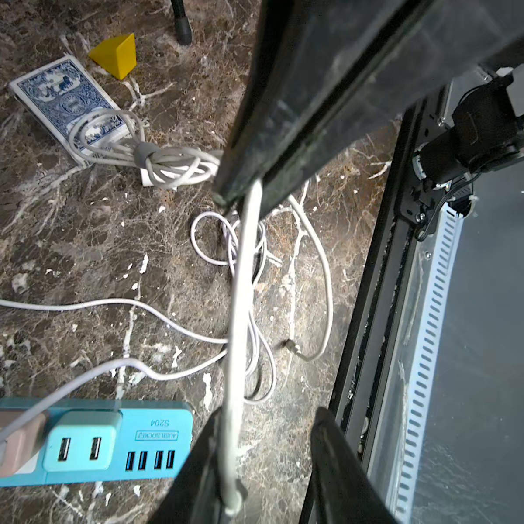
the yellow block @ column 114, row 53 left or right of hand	left
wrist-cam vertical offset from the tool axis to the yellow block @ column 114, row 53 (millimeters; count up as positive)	+124
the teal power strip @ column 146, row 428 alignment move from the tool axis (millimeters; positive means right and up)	(-98, -143)
